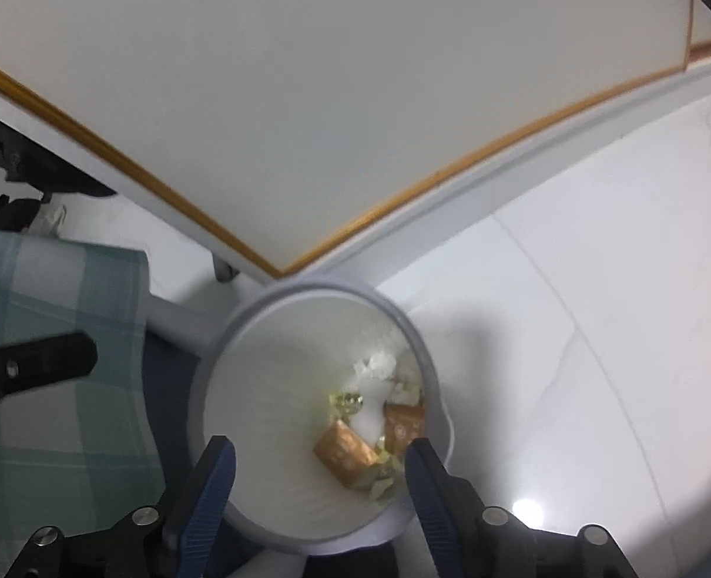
Give the depth of the bin at pixel <273, 412> relative to the camera. Answer in inches. Tell me briefly.
Close to 13.3 inches.
The spot at <76, 200> closer than 100 inches to the lens? Reply YES or NO.
YES
Need the closer of the spot at <328, 87> and the spot at <504, 454> to the camera. Tell me briefly.
Should be the spot at <328, 87>.
Is the spot at <383, 161> less than 30 inches out from the lens? Reply YES or NO.
YES
9 inches: is the spot at <164, 446> farther than that from the camera? Reply YES or NO.
YES
